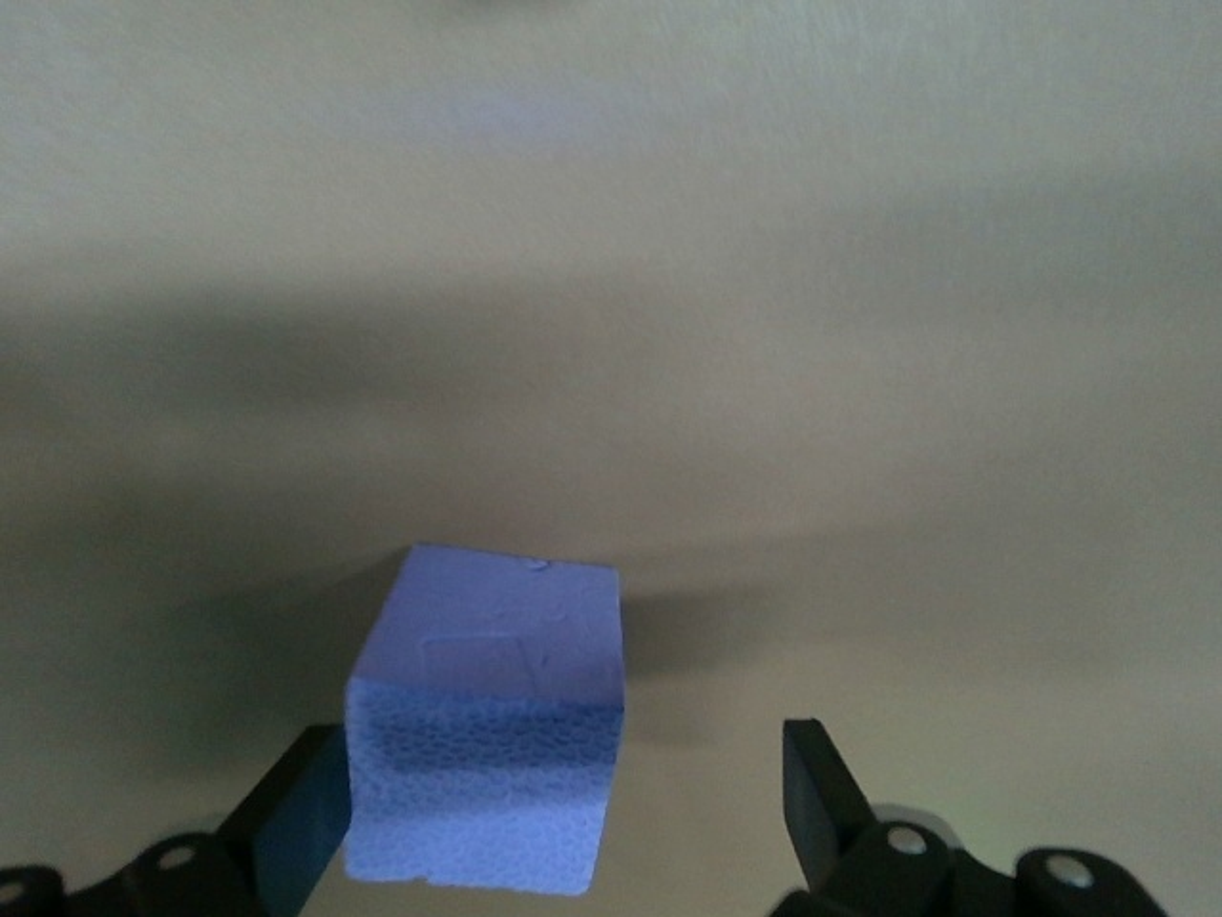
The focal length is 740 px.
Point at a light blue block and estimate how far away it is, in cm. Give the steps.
Position in the image: (485, 688)
Edges: (348, 709), (621, 729)
Span in the image = √((621 - 348)² + (729 - 709)²) = 274 px
Real span ≈ 5.4 cm
Depth = focal length × real span / span in the image = 740 × 5.4 / 274 = 14.6 cm
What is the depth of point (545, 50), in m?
0.159
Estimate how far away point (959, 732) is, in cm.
23.7
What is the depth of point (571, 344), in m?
0.183
